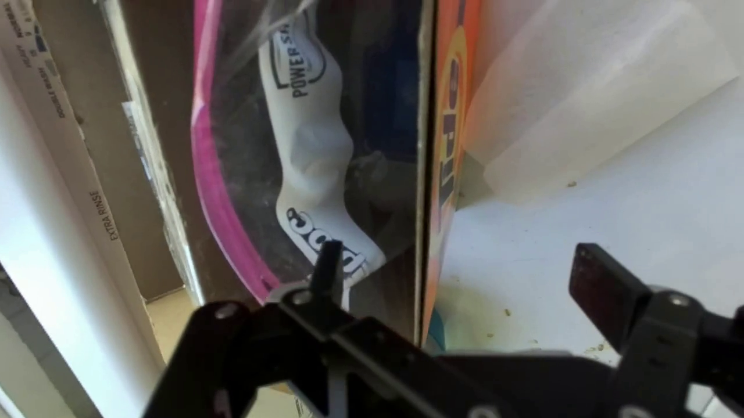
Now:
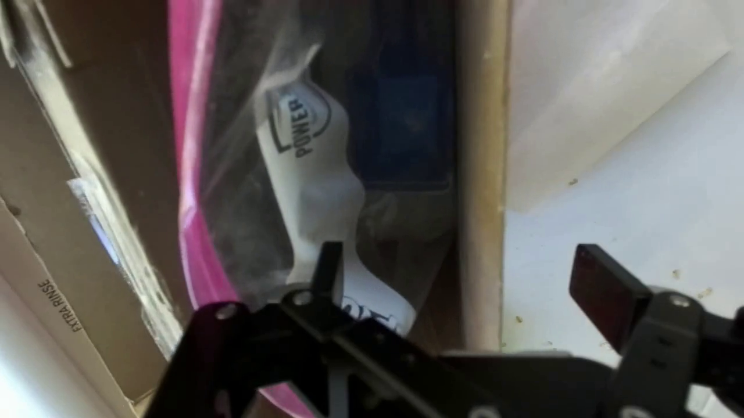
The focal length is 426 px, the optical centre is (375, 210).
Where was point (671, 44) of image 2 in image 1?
[677, 62]
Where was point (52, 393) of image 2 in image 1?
[86, 282]
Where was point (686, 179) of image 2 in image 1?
[683, 197]
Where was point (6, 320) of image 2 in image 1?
[60, 214]
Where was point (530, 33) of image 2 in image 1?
[543, 37]
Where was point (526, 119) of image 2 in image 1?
[531, 118]
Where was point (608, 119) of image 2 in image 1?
[609, 127]
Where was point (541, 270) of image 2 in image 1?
[533, 266]
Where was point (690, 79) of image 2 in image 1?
[694, 99]
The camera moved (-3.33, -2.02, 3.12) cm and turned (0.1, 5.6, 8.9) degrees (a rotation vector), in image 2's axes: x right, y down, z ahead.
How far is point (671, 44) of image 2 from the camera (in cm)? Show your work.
In image 1: (677, 62)
Lens distortion: small
Without the rotation = (677, 62) rotated by (-0.1, -5.6, -8.9) degrees = (594, 32)
Disparity in x = 594 − 671 = -77 px
Pixels from centre = 594 − 375 = 219 px
Depth = (focal length × move right − pixels from centre × move ahead) / disparity = (426 × (-3.33) − 219 × 3.12) / (-77) = (-1418.58 − 683.28) / (-77) = -2101.86 / (-77) = 27.3 cm
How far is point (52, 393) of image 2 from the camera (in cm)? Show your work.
In image 1: (86, 282)
Lens distortion: small
Without the rotation = (86, 282) rotated by (-0.1, -5.6, -8.9) degrees = (37, 339)
Disparity in y = 339 − 393 = -54 px
Pixels from centre = 339 − 210 = 129 px
Depth = (focal length × move down − pixels from centre × move ahead) / disparity = (426 × (-2.02) − 129 × 3.12) / (-54) = (-860.52 − 402.48) / (-54) = -1263 / (-54) = 23.4 cm
